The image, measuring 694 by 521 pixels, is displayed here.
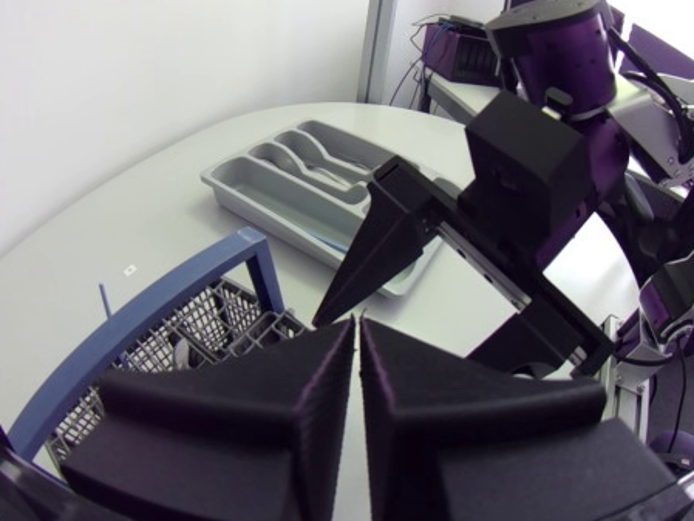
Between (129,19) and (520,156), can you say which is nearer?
(520,156)

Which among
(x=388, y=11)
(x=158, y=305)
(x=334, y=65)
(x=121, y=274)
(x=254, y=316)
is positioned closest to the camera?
(x=158, y=305)

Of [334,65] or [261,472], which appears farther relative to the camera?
[334,65]

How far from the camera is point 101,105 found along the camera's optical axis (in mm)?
491

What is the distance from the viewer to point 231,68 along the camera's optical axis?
2.372ft

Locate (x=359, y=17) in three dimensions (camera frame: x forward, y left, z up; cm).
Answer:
(103.4, -3.6, 86.3)

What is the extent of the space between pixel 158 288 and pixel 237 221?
1.245 feet

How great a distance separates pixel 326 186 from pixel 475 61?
0.983 meters

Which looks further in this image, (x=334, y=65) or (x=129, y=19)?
(x=334, y=65)

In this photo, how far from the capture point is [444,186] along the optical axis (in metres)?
0.589

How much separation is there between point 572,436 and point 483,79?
1.454 metres

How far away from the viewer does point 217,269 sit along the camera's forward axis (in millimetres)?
176

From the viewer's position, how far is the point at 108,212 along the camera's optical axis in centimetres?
50.7

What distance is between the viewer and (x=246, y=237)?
19.9 centimetres

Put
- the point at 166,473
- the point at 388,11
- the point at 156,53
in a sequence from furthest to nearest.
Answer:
1. the point at 388,11
2. the point at 156,53
3. the point at 166,473

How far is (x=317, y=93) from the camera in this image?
106.9 centimetres

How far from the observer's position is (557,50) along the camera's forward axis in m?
0.131

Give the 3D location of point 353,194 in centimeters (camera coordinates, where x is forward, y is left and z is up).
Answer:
(54.3, -0.9, 10.4)

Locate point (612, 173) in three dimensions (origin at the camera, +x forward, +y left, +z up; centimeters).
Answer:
(15.3, -15.1, 4.7)

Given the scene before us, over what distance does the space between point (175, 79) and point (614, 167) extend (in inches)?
30.29

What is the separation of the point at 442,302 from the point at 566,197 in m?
0.342

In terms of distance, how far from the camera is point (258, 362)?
0.065 meters

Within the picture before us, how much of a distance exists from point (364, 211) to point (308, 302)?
0.159 metres
